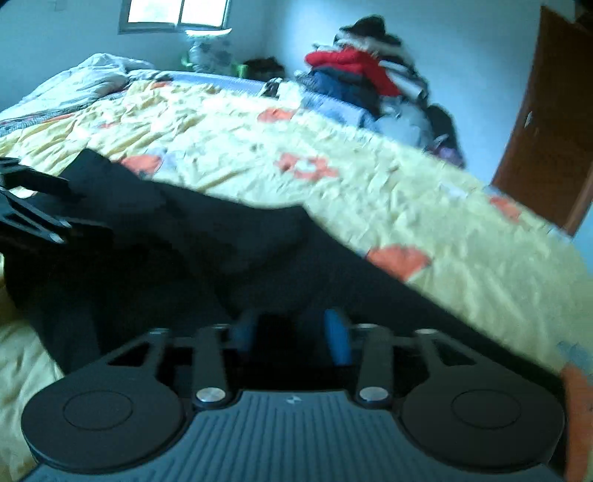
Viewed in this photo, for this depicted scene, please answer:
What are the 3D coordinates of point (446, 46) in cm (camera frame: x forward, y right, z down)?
(152.3, 121.5, -162.9)

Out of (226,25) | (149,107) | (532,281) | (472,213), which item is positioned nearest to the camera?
(532,281)

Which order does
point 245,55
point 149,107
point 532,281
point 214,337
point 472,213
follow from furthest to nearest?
point 245,55, point 149,107, point 472,213, point 532,281, point 214,337

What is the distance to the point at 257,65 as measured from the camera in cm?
222.8

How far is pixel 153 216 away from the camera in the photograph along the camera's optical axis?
20.0 cm

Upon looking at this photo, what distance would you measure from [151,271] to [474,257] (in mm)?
322

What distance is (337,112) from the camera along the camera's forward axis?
3.078ft

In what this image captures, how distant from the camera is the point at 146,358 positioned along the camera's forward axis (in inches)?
2.87

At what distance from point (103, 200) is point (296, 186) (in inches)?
8.44

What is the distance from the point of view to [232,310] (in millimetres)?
167

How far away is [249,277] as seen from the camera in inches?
7.27

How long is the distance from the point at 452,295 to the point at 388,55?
2.062 m

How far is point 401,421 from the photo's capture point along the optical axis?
47 millimetres

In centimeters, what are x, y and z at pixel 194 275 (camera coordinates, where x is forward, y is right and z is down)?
(17.6, -6.7, 1.7)

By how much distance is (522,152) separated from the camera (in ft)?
5.048

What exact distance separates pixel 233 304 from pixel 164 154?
0.279m

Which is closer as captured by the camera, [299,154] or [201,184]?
[201,184]

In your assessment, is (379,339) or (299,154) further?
(299,154)

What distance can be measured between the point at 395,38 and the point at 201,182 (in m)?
2.297

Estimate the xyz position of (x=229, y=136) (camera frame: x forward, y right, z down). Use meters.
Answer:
(0.435, -0.110, -0.192)

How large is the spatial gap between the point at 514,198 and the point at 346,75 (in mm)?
1639

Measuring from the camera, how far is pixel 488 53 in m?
1.350

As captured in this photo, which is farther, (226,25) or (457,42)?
(226,25)
